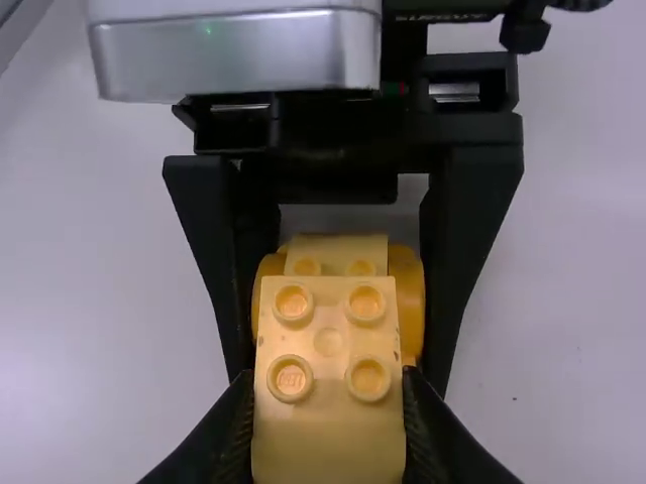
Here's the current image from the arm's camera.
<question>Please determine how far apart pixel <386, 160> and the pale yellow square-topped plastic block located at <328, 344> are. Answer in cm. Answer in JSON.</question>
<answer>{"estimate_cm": 5.8}</answer>
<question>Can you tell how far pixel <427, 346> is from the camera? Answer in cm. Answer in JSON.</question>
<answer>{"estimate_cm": 12.2}</answer>
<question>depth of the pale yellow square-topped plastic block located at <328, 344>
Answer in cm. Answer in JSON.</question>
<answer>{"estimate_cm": 9.4}</answer>
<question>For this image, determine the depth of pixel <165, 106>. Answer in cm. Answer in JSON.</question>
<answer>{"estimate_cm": 23.9}</answer>
